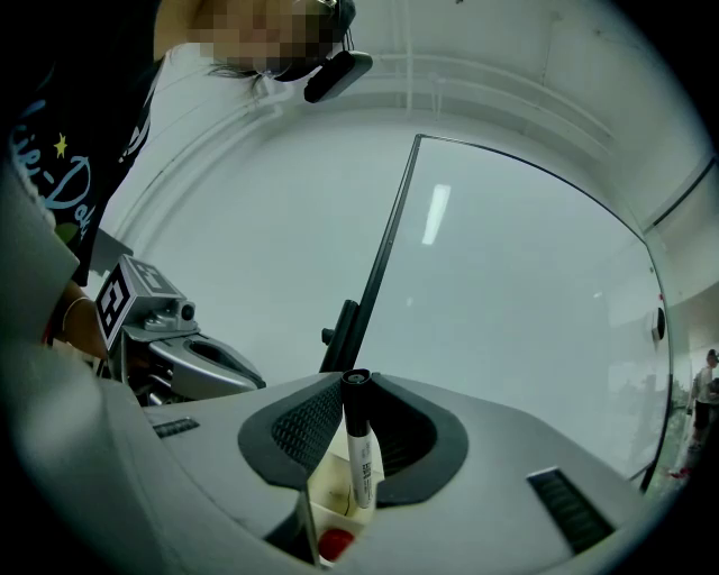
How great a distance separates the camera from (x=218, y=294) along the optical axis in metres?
0.679

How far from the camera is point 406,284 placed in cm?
24.4

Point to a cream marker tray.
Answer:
(325, 492)

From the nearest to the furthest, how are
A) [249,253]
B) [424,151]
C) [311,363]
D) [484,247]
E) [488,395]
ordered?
[488,395]
[484,247]
[424,151]
[311,363]
[249,253]

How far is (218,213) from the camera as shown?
0.930 metres

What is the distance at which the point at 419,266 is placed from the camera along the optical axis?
25.2cm

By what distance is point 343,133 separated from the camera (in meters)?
1.136

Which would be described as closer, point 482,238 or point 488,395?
point 488,395

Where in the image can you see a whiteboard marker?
(362,456)

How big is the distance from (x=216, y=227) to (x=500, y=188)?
55.20 inches

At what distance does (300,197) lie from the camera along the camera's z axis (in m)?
0.836

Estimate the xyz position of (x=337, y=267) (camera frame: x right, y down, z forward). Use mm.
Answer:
(-89, -72, 634)

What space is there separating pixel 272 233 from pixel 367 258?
50.3cm

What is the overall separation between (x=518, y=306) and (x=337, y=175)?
1.015m

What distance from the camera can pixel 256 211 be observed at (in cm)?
85.3

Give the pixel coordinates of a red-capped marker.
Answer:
[334,544]

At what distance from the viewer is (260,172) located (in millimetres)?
1053

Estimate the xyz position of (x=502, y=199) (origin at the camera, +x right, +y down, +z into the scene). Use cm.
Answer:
(31.7, -19.7, 29.1)

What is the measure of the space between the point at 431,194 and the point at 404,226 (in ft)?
0.358

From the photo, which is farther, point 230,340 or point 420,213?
point 230,340
